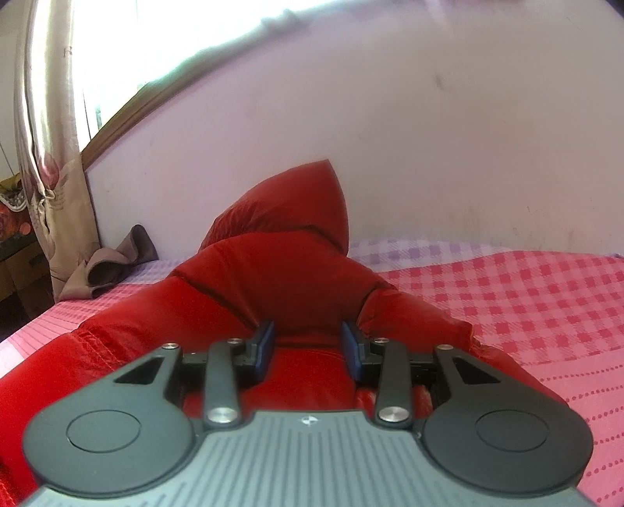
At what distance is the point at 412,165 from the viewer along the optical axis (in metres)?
0.341

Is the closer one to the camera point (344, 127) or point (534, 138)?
point (534, 138)

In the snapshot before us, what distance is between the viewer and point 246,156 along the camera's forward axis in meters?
0.452

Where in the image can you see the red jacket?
(273, 281)

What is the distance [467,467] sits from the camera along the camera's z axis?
0.126 feet

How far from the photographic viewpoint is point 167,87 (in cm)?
43.0

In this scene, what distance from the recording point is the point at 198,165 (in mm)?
494

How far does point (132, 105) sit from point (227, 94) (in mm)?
253

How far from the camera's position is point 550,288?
21.8cm

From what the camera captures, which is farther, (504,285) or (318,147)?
(318,147)

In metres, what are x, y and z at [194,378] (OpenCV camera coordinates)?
(-0.035, 0.037, 0.081)

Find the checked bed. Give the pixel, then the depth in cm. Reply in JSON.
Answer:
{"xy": [527, 296], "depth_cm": 22.3}

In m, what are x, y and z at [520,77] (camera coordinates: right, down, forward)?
(0.255, -0.219, 0.221)

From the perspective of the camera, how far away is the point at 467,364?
0.075 m

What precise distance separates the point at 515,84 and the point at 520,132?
6.1 centimetres

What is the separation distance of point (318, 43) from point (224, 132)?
0.707 feet

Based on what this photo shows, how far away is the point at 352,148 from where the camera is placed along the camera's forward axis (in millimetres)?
369

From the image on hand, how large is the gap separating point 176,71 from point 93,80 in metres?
0.534

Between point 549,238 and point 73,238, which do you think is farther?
point 73,238
